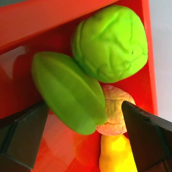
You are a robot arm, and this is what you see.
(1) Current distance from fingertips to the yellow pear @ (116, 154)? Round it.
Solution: 0.12 m
